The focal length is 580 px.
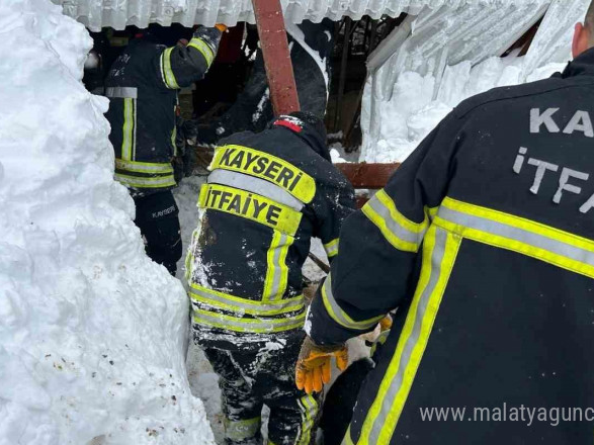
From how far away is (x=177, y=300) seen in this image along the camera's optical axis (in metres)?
2.82

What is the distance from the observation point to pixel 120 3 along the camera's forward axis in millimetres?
3919

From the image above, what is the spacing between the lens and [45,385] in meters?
1.79

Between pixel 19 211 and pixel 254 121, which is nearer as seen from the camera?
pixel 19 211

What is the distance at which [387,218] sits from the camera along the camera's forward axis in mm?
1528

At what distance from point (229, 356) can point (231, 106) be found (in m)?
3.76

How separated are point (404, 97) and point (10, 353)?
447cm

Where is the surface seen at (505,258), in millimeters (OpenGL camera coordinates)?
(465, -81, -1361)

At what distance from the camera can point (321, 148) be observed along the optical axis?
9.35 ft

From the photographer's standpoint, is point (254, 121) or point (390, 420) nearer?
point (390, 420)

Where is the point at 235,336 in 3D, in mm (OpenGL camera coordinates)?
(-292, -536, -2739)

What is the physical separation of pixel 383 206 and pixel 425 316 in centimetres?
29

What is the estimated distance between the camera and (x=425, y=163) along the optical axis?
147cm

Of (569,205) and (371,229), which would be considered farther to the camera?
(371,229)

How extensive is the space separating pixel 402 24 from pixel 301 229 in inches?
130

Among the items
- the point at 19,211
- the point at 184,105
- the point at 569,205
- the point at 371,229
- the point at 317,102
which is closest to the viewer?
the point at 569,205

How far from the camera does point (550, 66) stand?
557cm

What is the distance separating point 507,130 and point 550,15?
15.3 feet

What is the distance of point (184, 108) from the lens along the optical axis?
6.50m

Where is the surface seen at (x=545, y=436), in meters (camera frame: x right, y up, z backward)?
(0.57, -0.50, -1.41)

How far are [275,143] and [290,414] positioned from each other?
53.1 inches

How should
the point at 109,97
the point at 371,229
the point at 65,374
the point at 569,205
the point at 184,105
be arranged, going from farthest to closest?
the point at 184,105 > the point at 109,97 > the point at 65,374 > the point at 371,229 > the point at 569,205

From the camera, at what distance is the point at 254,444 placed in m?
3.20
